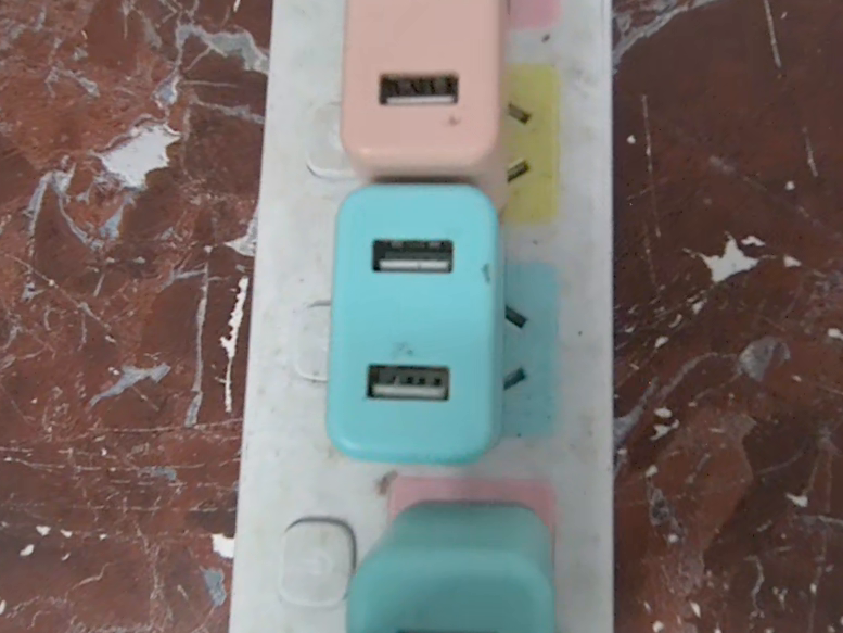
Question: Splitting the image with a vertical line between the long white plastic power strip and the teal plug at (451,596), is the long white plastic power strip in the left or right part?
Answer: Left

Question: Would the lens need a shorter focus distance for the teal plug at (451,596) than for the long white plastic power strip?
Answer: Yes

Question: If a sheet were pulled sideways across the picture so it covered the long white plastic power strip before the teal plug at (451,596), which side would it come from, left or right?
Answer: Left

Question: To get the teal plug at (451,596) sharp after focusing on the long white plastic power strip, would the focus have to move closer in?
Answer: Yes

